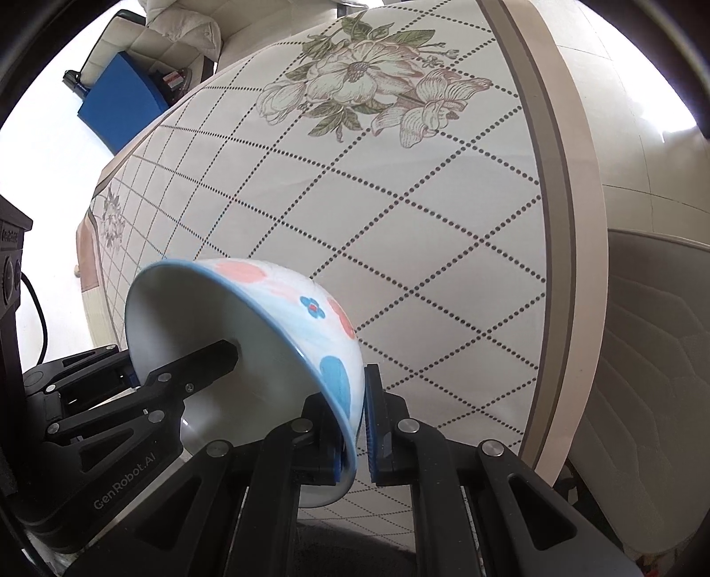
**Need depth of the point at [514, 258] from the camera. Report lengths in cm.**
16.3 cm.

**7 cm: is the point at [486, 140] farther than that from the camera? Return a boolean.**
True

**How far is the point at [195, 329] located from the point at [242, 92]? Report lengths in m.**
0.243 m.

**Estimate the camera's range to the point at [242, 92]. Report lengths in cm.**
20.4 cm.

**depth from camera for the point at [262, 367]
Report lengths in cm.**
14.9 cm.

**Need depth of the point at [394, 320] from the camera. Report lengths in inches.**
8.2 in.

